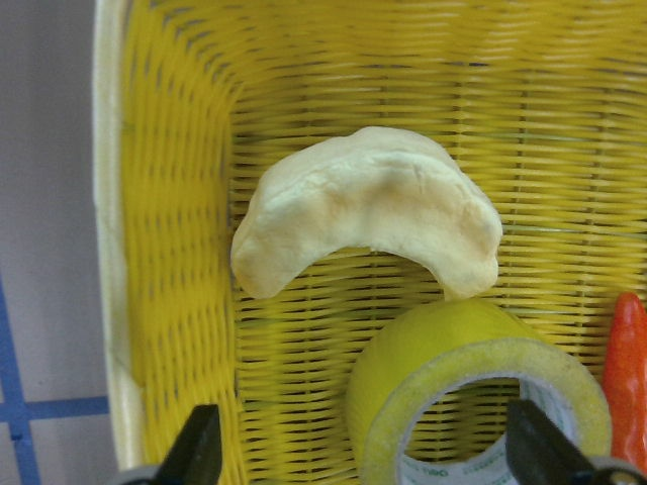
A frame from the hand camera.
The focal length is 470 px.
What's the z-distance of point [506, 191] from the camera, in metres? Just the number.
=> 0.221
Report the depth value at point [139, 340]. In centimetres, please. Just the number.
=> 16.3
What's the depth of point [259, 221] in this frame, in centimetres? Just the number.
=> 18.1
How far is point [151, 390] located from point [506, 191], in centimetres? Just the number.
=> 17.6
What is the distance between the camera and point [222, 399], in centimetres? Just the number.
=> 22.0
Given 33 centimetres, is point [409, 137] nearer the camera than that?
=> Yes.
